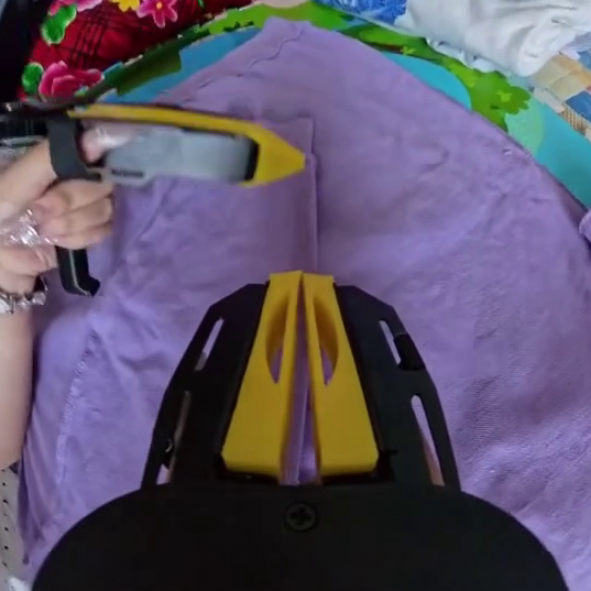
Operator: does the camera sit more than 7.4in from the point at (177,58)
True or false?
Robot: True
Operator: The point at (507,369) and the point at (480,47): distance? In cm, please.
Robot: 32cm
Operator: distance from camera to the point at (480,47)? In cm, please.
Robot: 23cm
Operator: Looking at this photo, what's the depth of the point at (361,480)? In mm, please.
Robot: 60mm
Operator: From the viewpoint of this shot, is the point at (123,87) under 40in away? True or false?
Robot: True
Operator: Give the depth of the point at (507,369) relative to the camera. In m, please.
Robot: 0.17m
